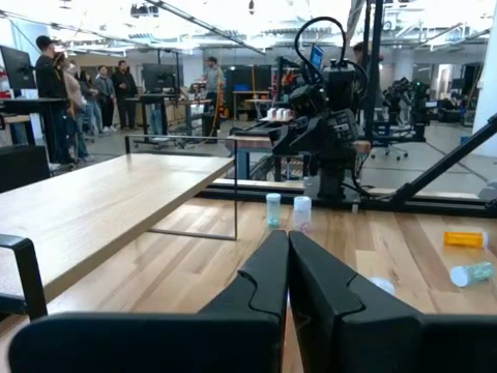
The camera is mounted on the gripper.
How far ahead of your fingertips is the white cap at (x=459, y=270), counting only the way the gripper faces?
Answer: 29.4 centimetres
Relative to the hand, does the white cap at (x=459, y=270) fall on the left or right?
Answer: right
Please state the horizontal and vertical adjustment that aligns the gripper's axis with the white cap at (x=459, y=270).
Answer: right 25.7 centimetres, down 20.4 centimetres
